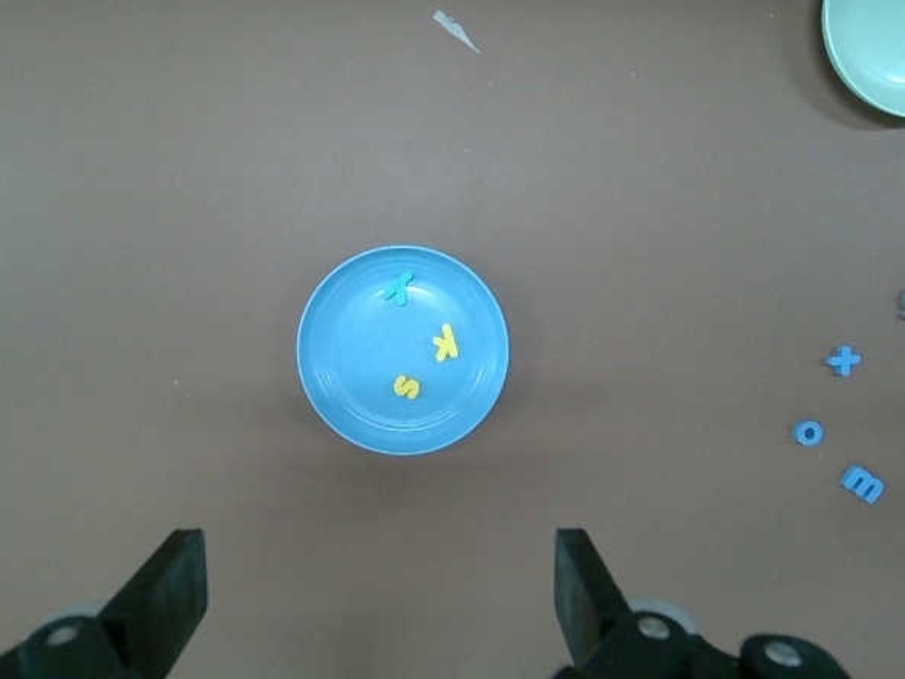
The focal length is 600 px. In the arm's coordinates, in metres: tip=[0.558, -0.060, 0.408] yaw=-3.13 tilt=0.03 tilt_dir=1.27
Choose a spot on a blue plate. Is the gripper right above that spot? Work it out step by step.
Blue plate: at (403, 345)
Spot straight below the gripper: (413, 331)
Gap right in the picture: about -0.010 m
Gap up in the picture: about -0.014 m
Picture right, in the arm's axes = (cos(yaw), sin(yaw)) = (cos(-3.13), sin(-3.13)) = (-1.000, -0.012)
Picture up, in the arm's axes = (-sin(yaw), cos(yaw)) = (0.012, -1.000)
Move = gap right * picture right + gap up * picture up = -0.010 * (-1.000, -0.012) + (-0.014) * (0.012, -1.000) = (0.010, 0.014) m
Target = tip + move = (0.558, -0.060) + (0.010, 0.014) = (0.568, -0.046) m
Distance to move = sqrt(0.010^2 + 0.014^2) = 0.017 m
Lined up (within 0.02 m)? 0.017 < 0.02, so yes
